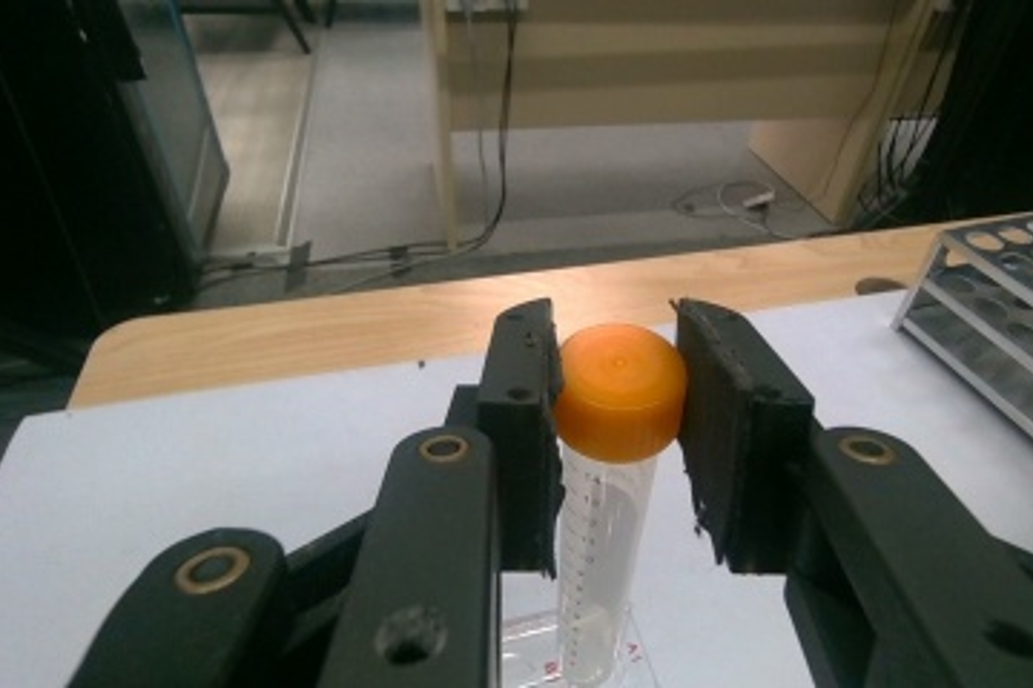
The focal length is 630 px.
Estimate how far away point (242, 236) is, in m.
1.71
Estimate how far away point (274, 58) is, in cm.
285.6
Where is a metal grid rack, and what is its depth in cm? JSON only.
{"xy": [1031, 308], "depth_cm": 33.9}
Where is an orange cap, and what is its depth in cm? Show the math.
Position in the image: (624, 368)
Endpoints: (563, 392), (684, 392)
Size in the image = 684 - 563 = 121 px
True size: about 1.8 cm
Distance from the camera = focal length * true size / size in the image = 630 * 1.8 / 121 = 9.4 cm
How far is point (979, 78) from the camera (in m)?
1.20
